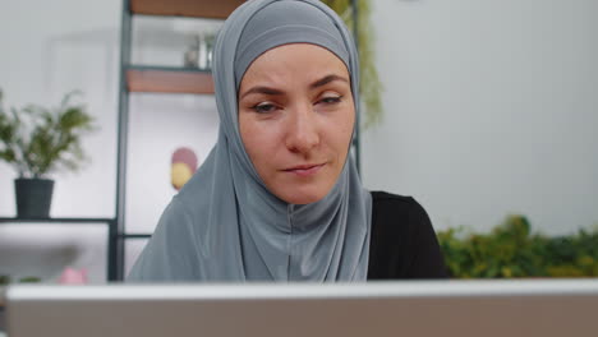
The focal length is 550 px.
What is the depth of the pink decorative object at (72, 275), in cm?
161.6
